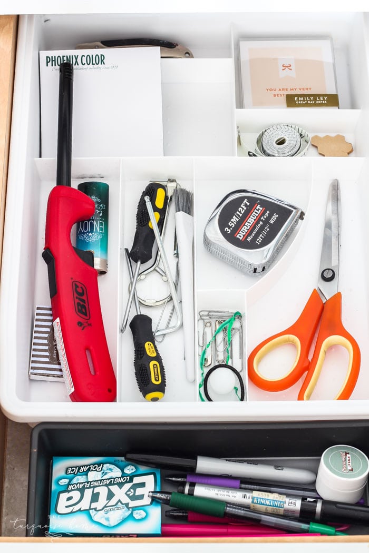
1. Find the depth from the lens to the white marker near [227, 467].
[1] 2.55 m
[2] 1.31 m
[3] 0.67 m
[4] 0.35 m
[3]
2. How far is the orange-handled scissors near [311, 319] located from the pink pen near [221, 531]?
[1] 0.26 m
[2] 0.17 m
[2]
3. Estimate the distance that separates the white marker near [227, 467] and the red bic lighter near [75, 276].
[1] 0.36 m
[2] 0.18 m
[2]
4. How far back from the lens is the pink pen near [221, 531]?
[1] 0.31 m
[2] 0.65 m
[2]
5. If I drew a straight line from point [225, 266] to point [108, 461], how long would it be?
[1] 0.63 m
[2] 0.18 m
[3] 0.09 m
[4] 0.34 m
[2]
